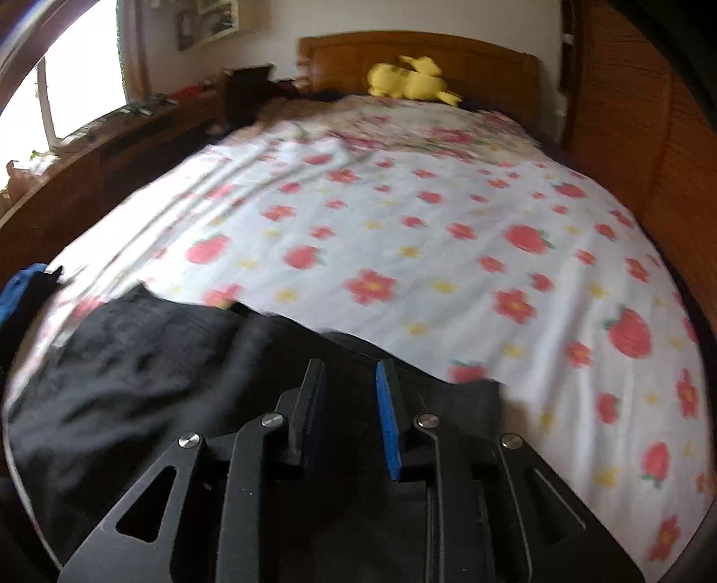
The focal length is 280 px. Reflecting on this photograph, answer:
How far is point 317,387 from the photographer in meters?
0.094

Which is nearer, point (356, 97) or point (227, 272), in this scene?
point (227, 272)

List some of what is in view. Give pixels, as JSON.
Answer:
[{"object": "trousers", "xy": [157, 358]}]

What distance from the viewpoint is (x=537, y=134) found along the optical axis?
3.265 ft

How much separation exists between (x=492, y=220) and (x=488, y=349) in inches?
10.25

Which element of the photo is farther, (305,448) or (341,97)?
(341,97)

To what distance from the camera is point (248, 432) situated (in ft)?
0.221

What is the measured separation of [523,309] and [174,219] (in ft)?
1.991

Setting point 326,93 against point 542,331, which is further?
point 326,93

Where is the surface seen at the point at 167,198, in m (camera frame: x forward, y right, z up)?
(0.535, -0.461, 0.249)

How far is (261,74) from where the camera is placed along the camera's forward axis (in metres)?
1.009

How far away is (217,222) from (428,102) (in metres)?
1.221

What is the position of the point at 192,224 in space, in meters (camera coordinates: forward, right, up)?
(0.428, -0.295, 0.136)

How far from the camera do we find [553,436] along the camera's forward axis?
17.4 centimetres

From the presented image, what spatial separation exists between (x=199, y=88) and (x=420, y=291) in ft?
6.406

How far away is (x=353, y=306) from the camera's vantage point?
0.952 ft

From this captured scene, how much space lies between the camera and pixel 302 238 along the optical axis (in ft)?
1.251

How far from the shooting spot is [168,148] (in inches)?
41.06
